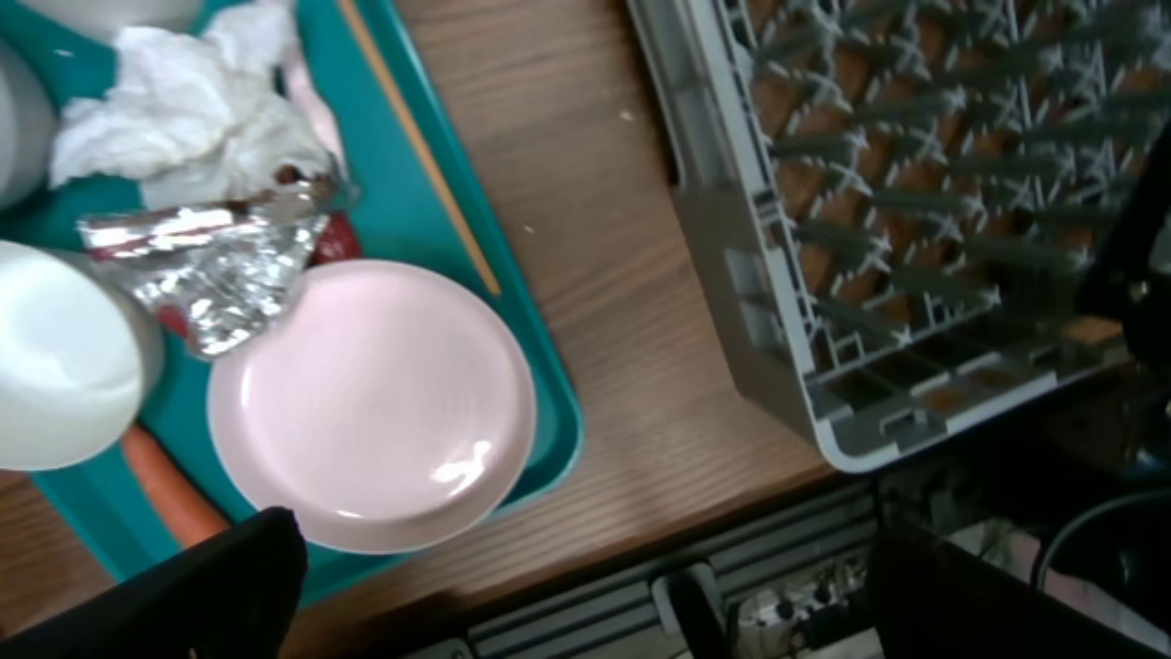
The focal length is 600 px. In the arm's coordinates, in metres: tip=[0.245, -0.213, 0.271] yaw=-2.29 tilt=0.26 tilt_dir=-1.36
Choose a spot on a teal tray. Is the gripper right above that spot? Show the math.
Teal tray: at (399, 218)
Spot straight below the gripper: (513, 280)
Offset right in the image ≈ -0.064 m
Offset up in the image ≈ 0.035 m
Image right, in the arm's axes = (cos(yaw), sin(yaw)) = (cos(-2.29), sin(-2.29)) = (-0.659, -0.752)
Image up, in the arm's axes = (-sin(yaw), cos(yaw)) = (0.752, -0.659)
Move = offset right × image right + offset up × image up = -0.064 × (-0.659, -0.752) + 0.035 × (0.752, -0.659) = (0.068, 0.025) m
Goal = tip + move = (0.245, -0.213) + (0.068, 0.025) = (0.313, -0.188) m
Distance to move = √(0.068² + 0.025²) = 0.072 m
Lined up (within 0.02 m)? 0.072 ≥ 0.02, so no
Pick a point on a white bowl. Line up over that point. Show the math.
White bowl: at (79, 335)
Spot straight below the gripper: (513, 280)
Offset right in the image ≈ -0.243 m
Offset up in the image ≈ -0.029 m
Image right, in the arm's axes = (cos(yaw), sin(yaw)) = (cos(-2.29), sin(-2.29)) = (-0.659, -0.752)
Image up, in the arm's axes = (-sin(yaw), cos(yaw)) = (0.752, -0.659)
Move = offset right × image right + offset up × image up = -0.243 × (-0.659, -0.752) + (-0.029) × (0.752, -0.659) = (0.138, 0.202) m
Goal = tip + move = (0.245, -0.213) + (0.138, 0.202) = (0.383, -0.011) m
Distance to move = √(0.138² + 0.202²) = 0.245 m
Already lined up (within 0.02 m)? 0.245 ≥ 0.02, so no
